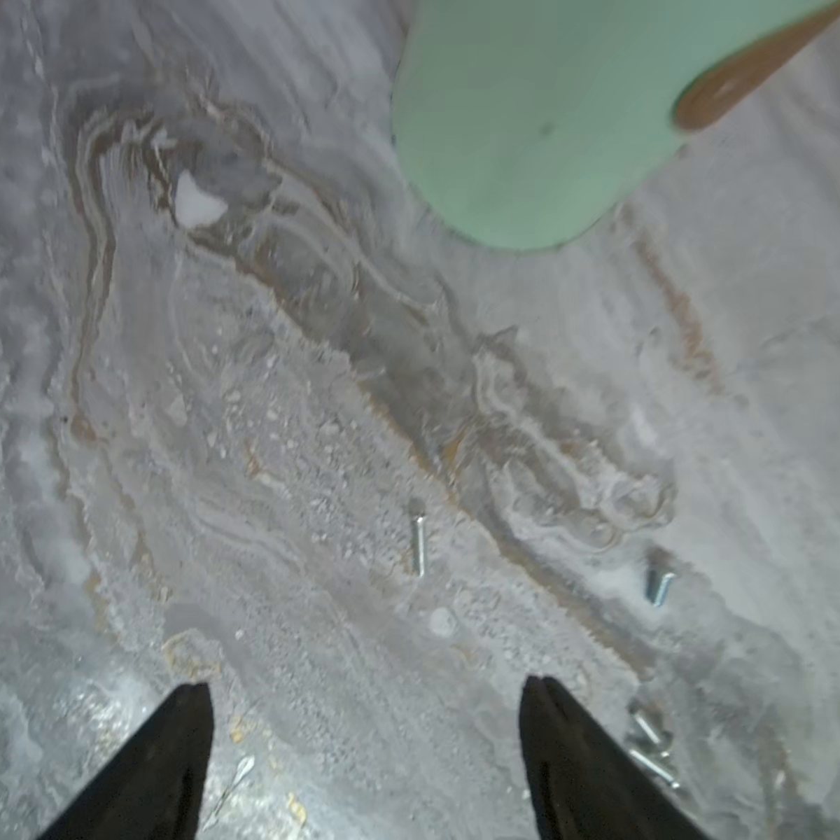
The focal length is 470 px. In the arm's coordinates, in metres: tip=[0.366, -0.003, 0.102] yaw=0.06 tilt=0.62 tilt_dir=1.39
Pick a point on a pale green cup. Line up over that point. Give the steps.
Pale green cup: at (543, 124)
Where the gripper would land: (329, 602)
Gap right in the image ≈ 0.053 m
Gap up in the image ≈ 0.135 m
Image right, in the arm's axes = (cos(yaw), sin(yaw)) = (cos(0.06), sin(0.06)) = (0.998, 0.060)
Image up, in the arm's axes = (-sin(yaw), cos(yaw)) = (-0.060, 0.998)
Move = gap right × image right + gap up × image up = 0.053 × (0.998, 0.060) + 0.135 × (-0.060, 0.998) = (0.045, 0.138) m
Goal = tip + move = (0.366, -0.003) + (0.045, 0.138) = (0.411, 0.135) m
Length of the move = √(0.045² + 0.138²) = 0.145 m
Lined up before the move (within 0.02 m)? 0.145 ≥ 0.02, so no
